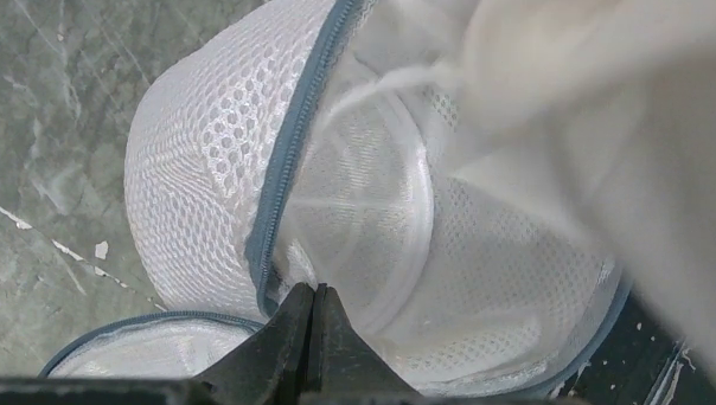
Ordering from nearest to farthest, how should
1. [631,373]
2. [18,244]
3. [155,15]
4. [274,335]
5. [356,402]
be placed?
[356,402] → [274,335] → [18,244] → [155,15] → [631,373]

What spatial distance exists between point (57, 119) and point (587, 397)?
33.3cm

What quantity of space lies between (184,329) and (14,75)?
15.5 cm

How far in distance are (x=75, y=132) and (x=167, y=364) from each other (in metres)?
0.128

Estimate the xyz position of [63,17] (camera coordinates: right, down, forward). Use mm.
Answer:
(-144, -90, 248)

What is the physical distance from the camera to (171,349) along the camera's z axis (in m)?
0.193

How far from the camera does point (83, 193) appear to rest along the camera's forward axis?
9.64 inches

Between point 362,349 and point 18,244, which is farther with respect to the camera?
point 18,244

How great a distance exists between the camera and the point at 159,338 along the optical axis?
0.195m

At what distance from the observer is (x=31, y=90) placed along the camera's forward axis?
9.53 inches

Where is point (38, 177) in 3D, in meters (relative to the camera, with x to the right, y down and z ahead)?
(-0.154, -0.012, 0.240)

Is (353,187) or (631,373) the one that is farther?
(631,373)

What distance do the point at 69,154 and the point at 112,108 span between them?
0.100 feet

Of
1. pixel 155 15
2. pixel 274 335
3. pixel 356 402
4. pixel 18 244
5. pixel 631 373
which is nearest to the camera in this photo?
pixel 356 402

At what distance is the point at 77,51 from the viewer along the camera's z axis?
0.815 ft

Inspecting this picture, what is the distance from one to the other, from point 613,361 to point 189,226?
0.274m

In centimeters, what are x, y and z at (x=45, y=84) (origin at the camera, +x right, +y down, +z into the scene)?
(-15.1, -5.7, 24.4)

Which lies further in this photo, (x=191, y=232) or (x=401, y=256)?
(x=401, y=256)

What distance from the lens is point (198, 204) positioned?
16.5 cm

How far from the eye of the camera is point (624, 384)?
1.031 ft

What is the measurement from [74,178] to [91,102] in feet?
0.126

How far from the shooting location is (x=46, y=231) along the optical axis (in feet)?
0.786

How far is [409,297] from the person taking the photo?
0.263 metres
